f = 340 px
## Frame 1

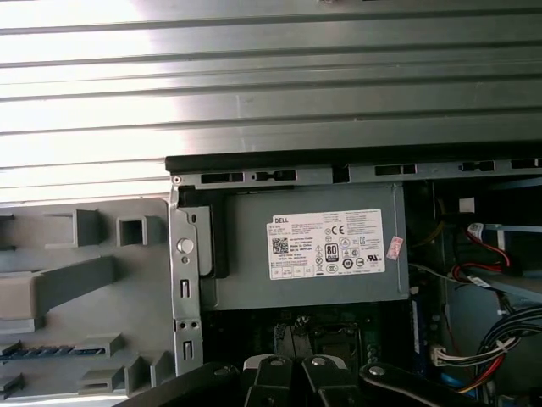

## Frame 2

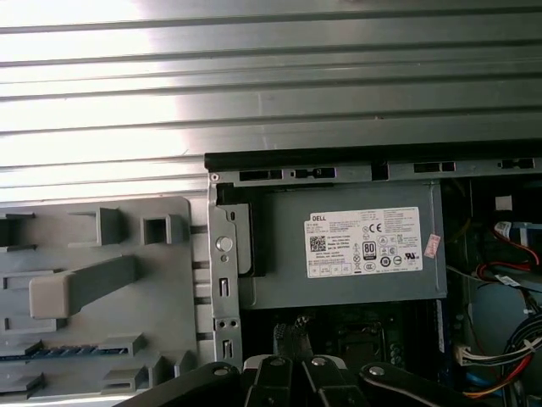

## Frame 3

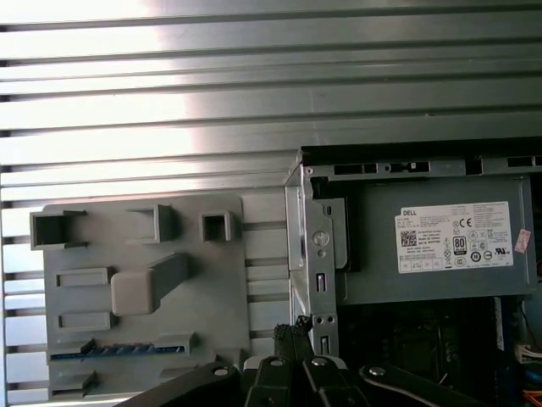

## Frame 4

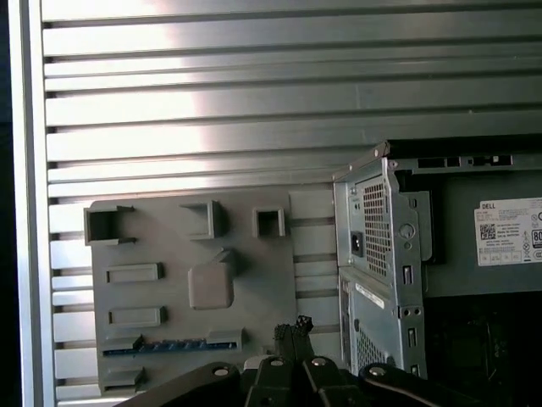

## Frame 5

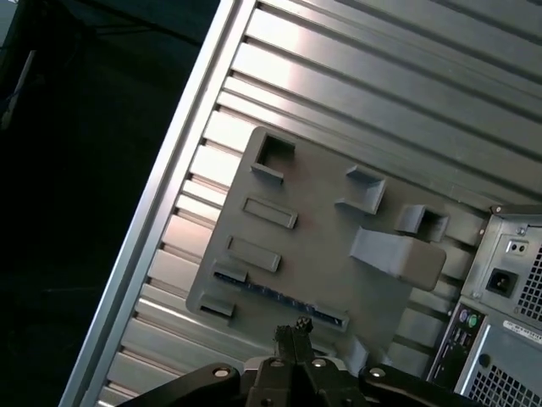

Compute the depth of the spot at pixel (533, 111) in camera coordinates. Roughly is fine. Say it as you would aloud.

Thirty-six centimetres

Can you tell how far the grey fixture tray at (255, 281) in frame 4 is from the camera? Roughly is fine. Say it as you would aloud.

Thirty-seven centimetres

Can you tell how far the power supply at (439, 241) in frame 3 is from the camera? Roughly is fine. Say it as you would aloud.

Twenty-two centimetres

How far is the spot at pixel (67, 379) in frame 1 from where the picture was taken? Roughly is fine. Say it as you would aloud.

Thirty-six centimetres

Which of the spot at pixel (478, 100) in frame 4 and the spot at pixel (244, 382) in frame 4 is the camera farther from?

The spot at pixel (478, 100) in frame 4

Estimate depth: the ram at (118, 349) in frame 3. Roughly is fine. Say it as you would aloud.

Thirty-five centimetres

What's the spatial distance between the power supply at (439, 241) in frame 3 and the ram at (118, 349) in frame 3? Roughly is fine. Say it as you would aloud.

Thirty-two centimetres

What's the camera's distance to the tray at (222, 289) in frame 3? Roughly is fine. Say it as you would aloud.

Thirty-seven centimetres

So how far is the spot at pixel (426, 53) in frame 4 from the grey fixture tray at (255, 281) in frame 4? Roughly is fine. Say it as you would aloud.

Thirty-two centimetres

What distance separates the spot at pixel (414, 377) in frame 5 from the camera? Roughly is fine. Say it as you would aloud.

Eleven centimetres

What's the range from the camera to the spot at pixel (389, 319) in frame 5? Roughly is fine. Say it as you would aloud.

Thirty-five centimetres

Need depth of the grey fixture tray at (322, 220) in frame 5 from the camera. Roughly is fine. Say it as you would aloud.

Thirty-five centimetres

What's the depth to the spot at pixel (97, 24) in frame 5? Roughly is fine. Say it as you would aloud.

One hundred fourteen centimetres

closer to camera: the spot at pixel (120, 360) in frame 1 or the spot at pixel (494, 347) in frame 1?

The spot at pixel (494, 347) in frame 1

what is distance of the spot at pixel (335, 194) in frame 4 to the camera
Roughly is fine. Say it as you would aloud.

Thirty-seven centimetres

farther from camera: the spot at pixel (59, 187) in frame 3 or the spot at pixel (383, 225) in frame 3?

The spot at pixel (59, 187) in frame 3

